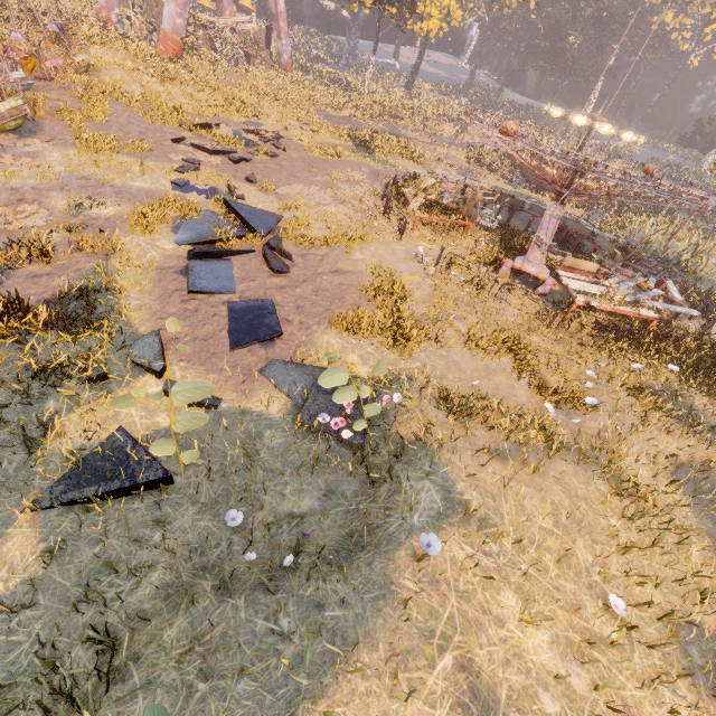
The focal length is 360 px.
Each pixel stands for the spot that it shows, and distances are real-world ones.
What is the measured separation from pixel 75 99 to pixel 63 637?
2295 centimetres

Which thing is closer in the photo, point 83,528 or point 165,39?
point 83,528

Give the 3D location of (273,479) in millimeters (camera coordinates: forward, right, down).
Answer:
(5383, -1270, 1825)

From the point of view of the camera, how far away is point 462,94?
70.0 metres

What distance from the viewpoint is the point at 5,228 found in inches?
352

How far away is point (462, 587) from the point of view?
155 inches

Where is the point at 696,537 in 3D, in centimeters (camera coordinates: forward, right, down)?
(588, 556, 295)

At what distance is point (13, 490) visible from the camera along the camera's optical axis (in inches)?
169

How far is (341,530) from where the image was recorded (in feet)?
16.2

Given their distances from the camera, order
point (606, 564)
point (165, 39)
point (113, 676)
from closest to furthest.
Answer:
point (113, 676) < point (606, 564) < point (165, 39)

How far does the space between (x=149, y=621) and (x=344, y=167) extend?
1926 cm

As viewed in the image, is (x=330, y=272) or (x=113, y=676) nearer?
(x=113, y=676)

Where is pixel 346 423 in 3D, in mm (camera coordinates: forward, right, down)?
(5805, -190, 1061)

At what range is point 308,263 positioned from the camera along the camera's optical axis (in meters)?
10.4

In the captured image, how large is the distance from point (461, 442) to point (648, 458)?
4.24 metres

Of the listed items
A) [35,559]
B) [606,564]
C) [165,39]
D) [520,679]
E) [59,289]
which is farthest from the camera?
[165,39]

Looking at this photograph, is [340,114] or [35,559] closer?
[35,559]

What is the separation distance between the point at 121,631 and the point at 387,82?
82.9m

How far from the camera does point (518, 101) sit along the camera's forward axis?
78500 millimetres

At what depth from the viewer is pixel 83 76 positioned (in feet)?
61.2

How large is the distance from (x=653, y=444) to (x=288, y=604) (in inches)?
312

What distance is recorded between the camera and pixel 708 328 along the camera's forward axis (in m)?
12.5

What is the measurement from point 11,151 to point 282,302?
11.0 meters
